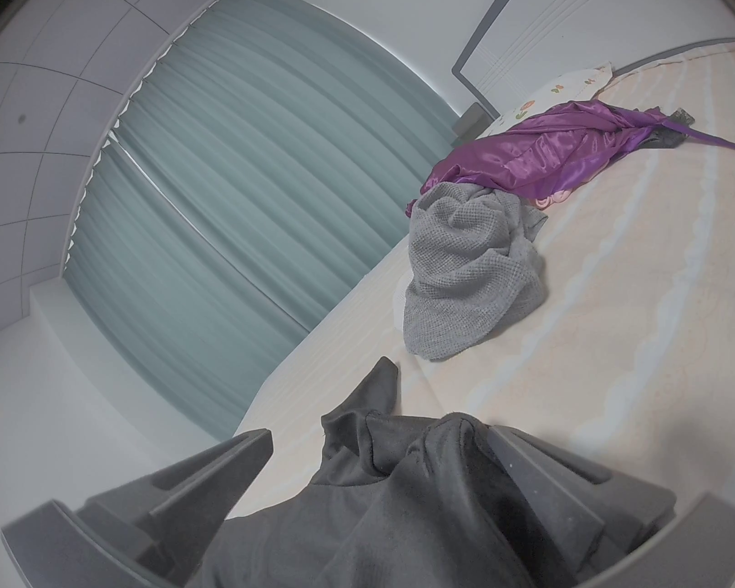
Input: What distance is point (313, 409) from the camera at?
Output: 37.5 cm
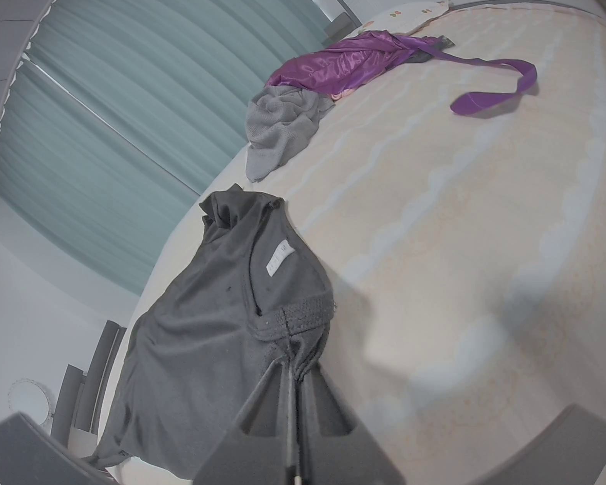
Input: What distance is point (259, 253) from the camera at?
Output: 20.5 cm
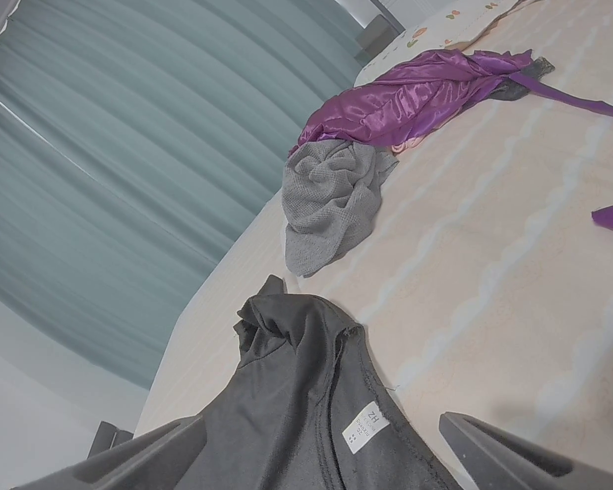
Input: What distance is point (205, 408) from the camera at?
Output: 34.5 cm
